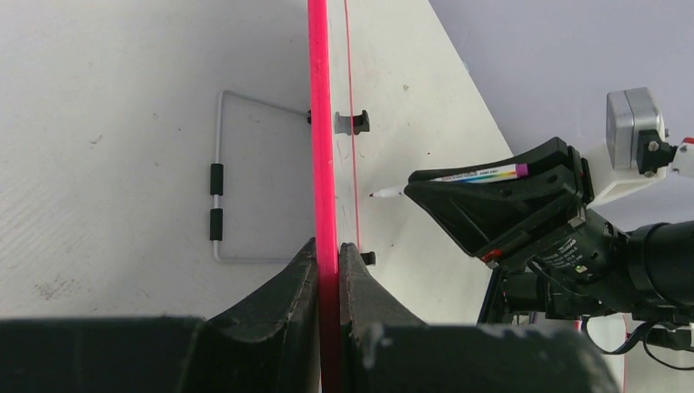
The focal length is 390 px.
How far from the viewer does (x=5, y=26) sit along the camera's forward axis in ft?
0.812

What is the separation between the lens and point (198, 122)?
0.327 meters

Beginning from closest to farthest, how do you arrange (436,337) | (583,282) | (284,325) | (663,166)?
(436,337) < (284,325) < (663,166) < (583,282)

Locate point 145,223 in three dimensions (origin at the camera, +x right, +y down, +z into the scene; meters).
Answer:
(-0.147, 0.020, 0.285)

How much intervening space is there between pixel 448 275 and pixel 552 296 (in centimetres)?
15.6

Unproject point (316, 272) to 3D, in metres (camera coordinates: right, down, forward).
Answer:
(-0.008, 0.021, 0.109)

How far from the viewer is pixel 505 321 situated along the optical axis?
60.7 centimetres

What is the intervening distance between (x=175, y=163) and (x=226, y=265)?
91mm

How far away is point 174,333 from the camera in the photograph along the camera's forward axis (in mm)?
33

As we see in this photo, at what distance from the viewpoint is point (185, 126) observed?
0.318m

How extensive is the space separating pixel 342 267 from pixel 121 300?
22.5cm

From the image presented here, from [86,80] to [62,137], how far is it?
4.5cm

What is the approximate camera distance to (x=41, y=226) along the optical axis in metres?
0.243

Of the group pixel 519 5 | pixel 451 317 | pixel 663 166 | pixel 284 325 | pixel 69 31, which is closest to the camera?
pixel 284 325

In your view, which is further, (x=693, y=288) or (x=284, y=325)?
(x=693, y=288)

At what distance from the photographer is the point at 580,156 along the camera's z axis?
29.5 centimetres

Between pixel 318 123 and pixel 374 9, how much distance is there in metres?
0.469

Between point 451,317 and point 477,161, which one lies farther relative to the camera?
point 477,161

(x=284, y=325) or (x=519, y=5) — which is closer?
(x=284, y=325)

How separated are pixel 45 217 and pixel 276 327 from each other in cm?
25.0

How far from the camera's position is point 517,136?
2.527 feet

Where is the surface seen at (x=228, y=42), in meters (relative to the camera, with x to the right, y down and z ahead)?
(-0.108, -0.140, 0.359)

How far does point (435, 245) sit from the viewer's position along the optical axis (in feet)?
1.750
